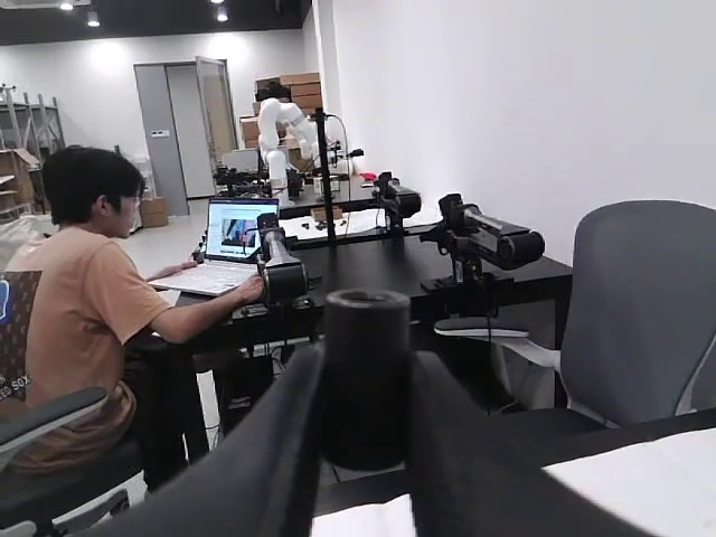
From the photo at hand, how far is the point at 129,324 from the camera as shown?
4.379ft

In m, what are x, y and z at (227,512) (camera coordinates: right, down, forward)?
(-0.015, 0.030, 0.062)

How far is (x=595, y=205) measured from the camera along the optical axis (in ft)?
4.77

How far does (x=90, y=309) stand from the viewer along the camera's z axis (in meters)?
1.35

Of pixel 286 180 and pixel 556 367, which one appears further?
pixel 286 180

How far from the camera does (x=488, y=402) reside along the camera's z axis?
2.23 meters

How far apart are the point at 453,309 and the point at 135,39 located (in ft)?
20.50

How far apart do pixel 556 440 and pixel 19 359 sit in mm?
1197

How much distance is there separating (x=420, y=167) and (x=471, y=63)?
2.655ft

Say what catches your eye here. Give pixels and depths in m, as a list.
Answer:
- black sleeve (366, 337): 0.108 m

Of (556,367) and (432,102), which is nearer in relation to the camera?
(556,367)

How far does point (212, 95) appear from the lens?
652.2cm

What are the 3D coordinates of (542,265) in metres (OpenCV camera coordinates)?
(0.553, 0.064, 1.675)

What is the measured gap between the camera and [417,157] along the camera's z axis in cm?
280.2

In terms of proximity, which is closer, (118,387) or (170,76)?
(118,387)

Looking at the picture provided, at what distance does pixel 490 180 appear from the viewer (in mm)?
2035

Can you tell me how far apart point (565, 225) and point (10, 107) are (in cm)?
676.6

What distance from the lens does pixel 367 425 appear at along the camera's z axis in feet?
0.36
